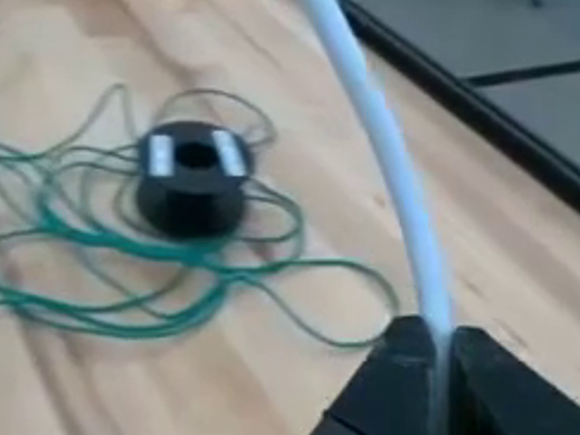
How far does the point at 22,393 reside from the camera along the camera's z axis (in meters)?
0.36

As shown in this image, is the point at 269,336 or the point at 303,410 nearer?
the point at 303,410

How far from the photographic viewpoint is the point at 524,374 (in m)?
0.08

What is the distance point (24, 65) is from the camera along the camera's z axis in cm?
59.4

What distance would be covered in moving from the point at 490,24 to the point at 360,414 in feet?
9.66

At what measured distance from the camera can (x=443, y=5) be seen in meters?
2.91

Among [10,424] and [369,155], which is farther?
[369,155]

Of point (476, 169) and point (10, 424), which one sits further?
point (476, 169)

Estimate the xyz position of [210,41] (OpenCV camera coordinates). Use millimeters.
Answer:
(-66, -150, 667)

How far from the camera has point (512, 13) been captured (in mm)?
2934

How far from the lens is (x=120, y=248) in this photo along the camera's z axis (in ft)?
1.36

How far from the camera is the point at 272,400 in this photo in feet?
1.20

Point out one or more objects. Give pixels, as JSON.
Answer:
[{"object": "white cord", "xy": [338, 53]}, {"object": "teal-green cord", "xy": [60, 243]}]

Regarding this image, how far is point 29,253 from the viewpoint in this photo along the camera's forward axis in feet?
1.41

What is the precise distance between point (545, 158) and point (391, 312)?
0.20m

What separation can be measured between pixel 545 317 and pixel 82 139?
318 mm

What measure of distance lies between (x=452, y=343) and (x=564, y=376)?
0.33 m

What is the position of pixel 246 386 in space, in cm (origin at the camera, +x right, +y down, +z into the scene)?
(-2.0, 8.1, 37.1)
